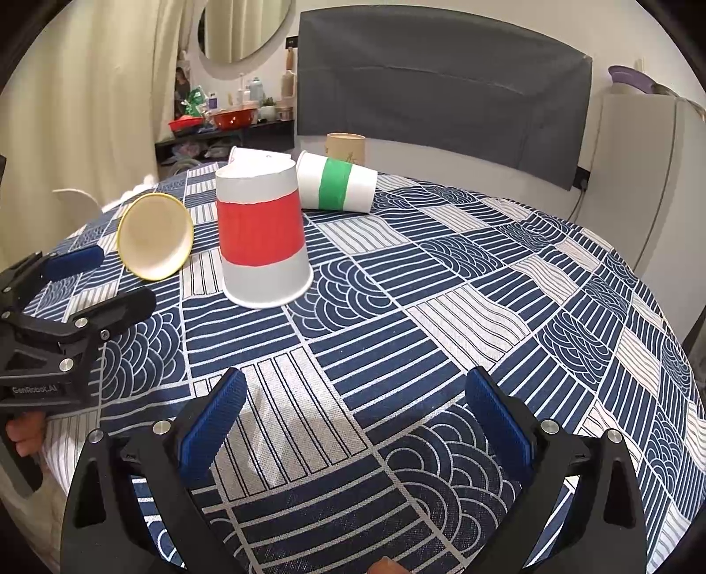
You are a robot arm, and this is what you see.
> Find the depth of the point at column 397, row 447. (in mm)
Estimated at 114 mm.
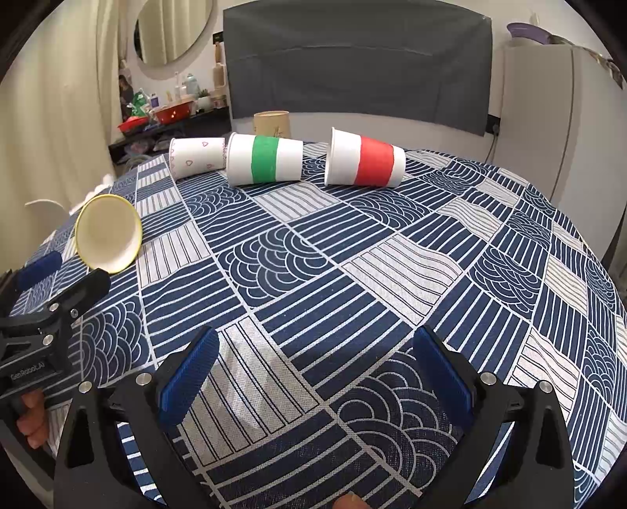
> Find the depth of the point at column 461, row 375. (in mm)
Estimated at 64 mm.
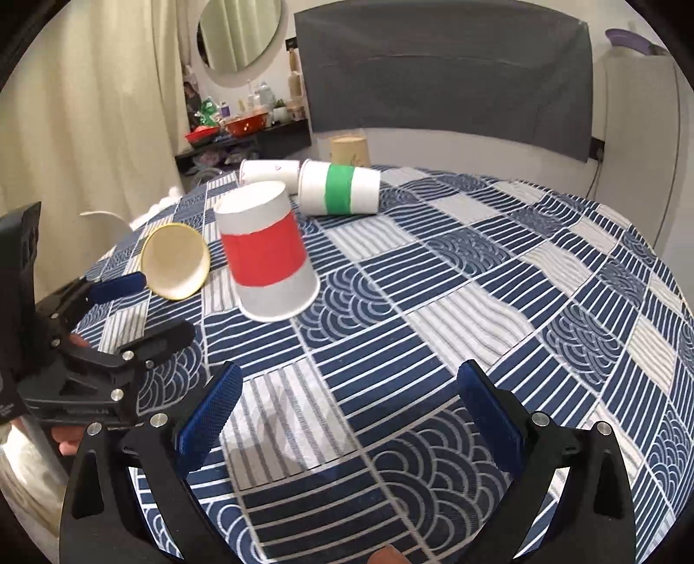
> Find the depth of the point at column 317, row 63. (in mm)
Estimated at 804 mm.
